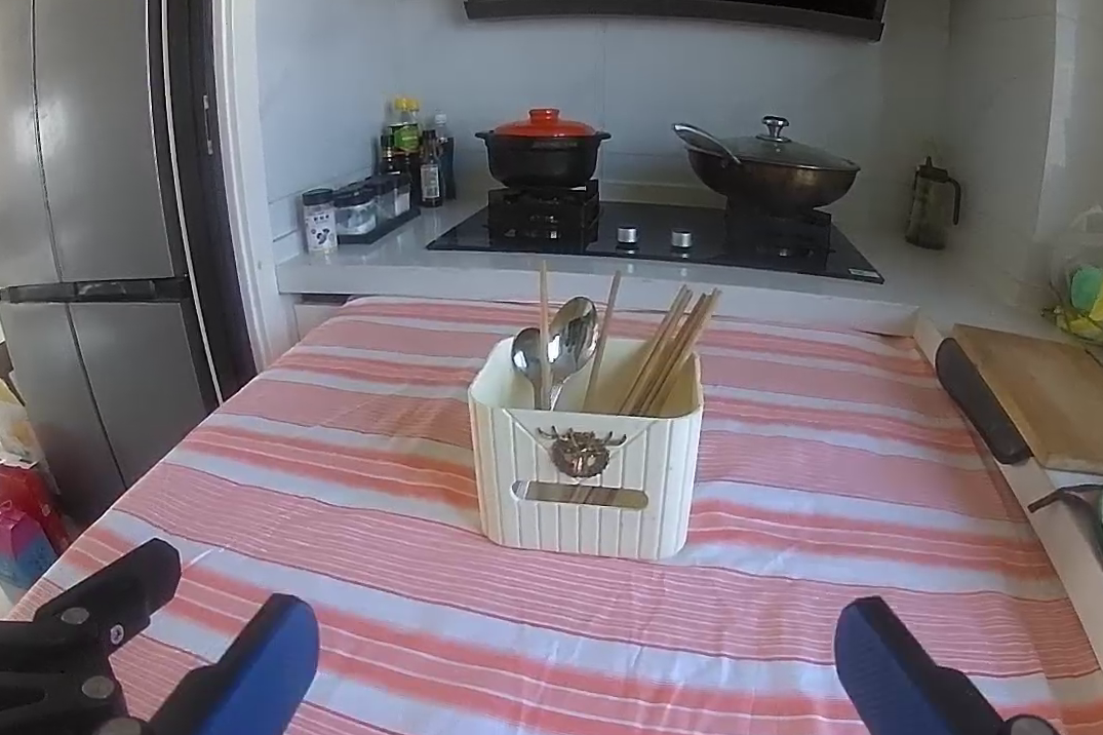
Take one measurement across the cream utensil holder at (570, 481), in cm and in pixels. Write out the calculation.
True size: about 15.7 cm
Opposite edges: (472, 439), (695, 460)
Size in pixels = sqrt((695 - 472)^2 + (460 - 439)^2) = 224 px
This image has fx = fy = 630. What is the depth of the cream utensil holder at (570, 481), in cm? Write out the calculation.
Distance from the camera = focal length * true size / size in pixels = 630 * 15.7 / 224 = 44.2 cm
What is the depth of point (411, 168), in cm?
129.9
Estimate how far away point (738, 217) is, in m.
1.054
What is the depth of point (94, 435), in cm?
122.6
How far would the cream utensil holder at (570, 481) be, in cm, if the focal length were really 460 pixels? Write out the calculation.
Distance from the camera = focal length * true size / size in pixels = 460 * 15.7 / 224 = 32.2 cm
